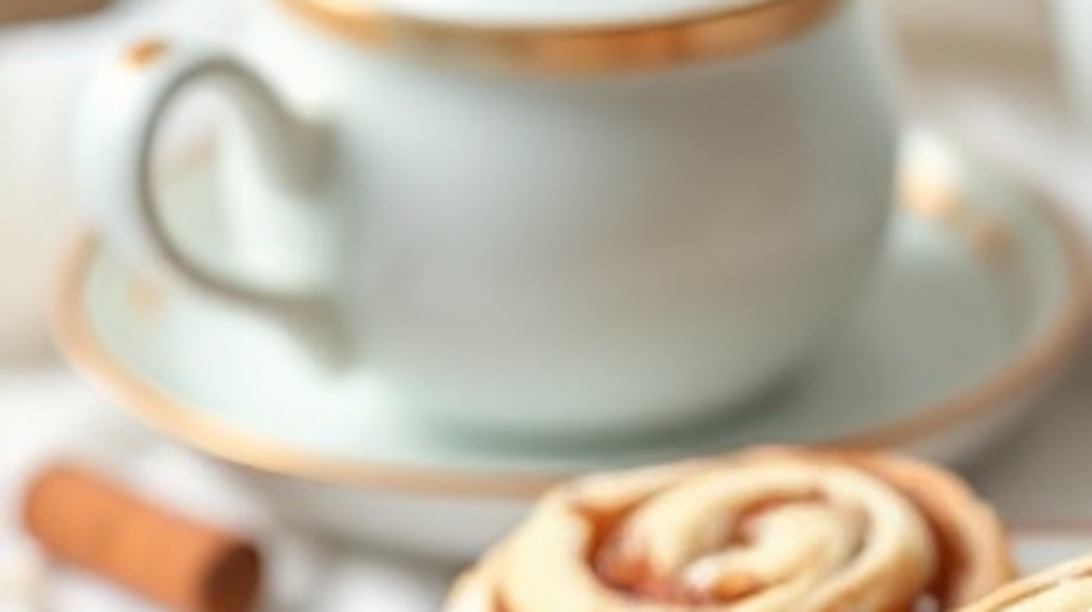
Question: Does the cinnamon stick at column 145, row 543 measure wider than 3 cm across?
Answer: no

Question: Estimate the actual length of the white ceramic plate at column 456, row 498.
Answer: Roughly 14.1 cm at its longest.

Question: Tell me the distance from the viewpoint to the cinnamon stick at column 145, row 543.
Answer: Looks like 82.5 cm.

